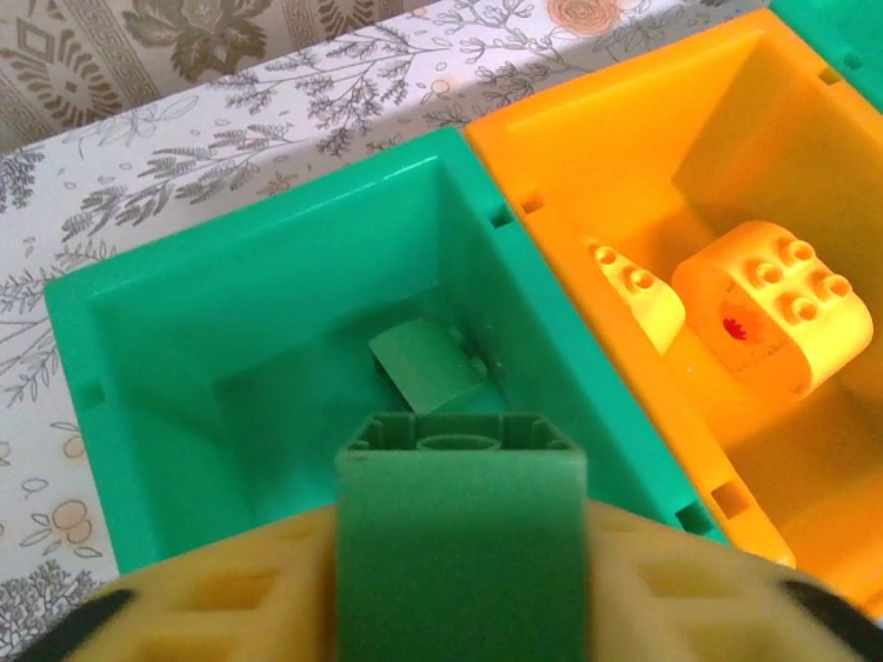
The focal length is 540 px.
(1) Which of the green lego brick located at <458, 524> or the rounded orange brick located at <773, 311> leaves more empty space between itself and the bottom of the image?
Solution: The rounded orange brick.
(2) If the rounded orange brick located at <773, 311> and the green lego brick located at <458, 524> exchange spots in this image, where does the rounded orange brick located at <773, 311> sit relative to the green lego brick located at <458, 524>, right or left?
Solution: Left.
(3) If the gripper drifted off the green lego brick located at <458, 524> and ended up over the rounded orange brick located at <773, 311>, which way did it drift, left or right?
Solution: Right.
